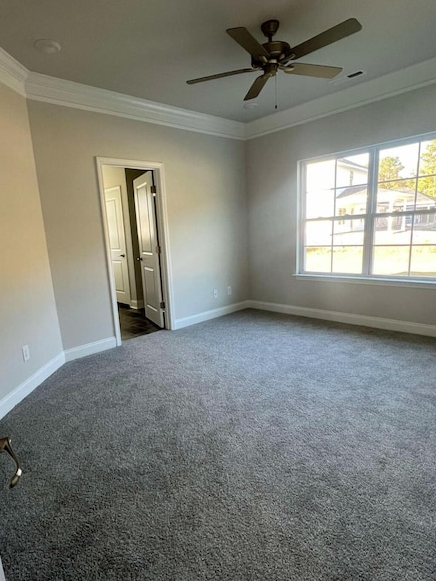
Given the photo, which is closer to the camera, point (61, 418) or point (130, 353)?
point (61, 418)

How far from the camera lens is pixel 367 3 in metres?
2.53

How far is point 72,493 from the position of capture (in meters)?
1.68

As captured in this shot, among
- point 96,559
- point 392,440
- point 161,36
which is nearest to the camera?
point 96,559

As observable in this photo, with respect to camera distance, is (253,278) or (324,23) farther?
(253,278)

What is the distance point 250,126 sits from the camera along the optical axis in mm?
5037

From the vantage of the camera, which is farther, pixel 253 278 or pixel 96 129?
pixel 253 278

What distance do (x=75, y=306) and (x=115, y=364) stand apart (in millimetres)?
762

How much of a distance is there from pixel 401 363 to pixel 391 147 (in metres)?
2.37

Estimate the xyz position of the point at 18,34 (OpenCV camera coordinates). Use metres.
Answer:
(-1.44, -1.83, 2.37)

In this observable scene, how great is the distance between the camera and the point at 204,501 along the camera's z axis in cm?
165

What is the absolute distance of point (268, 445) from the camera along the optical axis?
208 cm

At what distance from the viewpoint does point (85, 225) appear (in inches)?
136

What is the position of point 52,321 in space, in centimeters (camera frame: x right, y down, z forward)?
(-168, 32, 322)

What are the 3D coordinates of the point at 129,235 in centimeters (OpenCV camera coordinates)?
(-151, -90, 555)

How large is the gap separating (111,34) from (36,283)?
2069mm

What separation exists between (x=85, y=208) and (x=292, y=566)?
3336 mm

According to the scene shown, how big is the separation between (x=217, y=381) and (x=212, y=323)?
1.79m

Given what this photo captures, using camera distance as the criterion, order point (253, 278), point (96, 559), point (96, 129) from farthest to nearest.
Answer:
1. point (253, 278)
2. point (96, 129)
3. point (96, 559)

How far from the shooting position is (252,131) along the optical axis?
16.5 ft

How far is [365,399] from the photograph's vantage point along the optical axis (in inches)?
103

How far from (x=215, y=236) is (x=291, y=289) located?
134cm

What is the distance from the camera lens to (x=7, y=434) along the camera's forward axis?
7.07ft
